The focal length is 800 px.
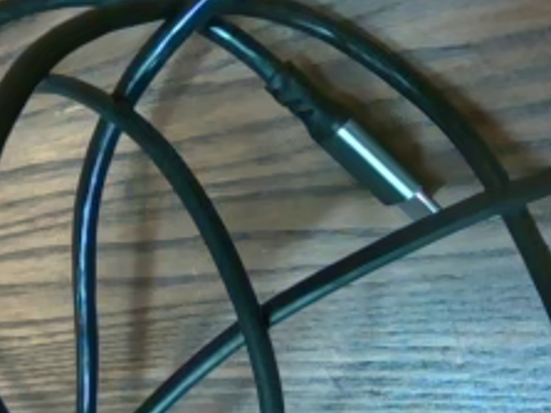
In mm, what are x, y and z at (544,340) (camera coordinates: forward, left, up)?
(179, -56, -29)

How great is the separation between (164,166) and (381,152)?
1.94 inches

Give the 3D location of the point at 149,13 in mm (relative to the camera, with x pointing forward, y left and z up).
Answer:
(141, 22, 34)

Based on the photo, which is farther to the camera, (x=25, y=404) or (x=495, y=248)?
(x=25, y=404)

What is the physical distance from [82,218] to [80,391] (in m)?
0.054

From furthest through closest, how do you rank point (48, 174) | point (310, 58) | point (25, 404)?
point (25, 404) → point (48, 174) → point (310, 58)

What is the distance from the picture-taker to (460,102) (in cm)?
16.6

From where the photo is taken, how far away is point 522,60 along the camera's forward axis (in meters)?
0.161

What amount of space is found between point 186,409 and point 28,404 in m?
0.049

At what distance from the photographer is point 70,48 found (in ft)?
0.419

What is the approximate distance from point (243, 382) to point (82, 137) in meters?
0.072

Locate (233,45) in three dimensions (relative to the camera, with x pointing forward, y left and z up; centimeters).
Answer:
(16.1, 0.9, 3.1)

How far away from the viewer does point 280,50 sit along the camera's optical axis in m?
0.171

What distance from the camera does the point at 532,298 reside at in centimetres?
17.6

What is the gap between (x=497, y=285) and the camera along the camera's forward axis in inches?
6.97

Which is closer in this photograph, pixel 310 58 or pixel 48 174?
pixel 310 58

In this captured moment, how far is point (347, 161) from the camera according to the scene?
166mm

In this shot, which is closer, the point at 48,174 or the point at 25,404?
the point at 48,174

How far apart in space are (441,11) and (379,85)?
1.8 cm

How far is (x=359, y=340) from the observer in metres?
0.189

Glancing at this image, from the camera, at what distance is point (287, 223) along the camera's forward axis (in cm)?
18.3

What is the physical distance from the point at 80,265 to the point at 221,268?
53 millimetres

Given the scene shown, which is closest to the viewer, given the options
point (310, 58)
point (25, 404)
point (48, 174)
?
point (310, 58)
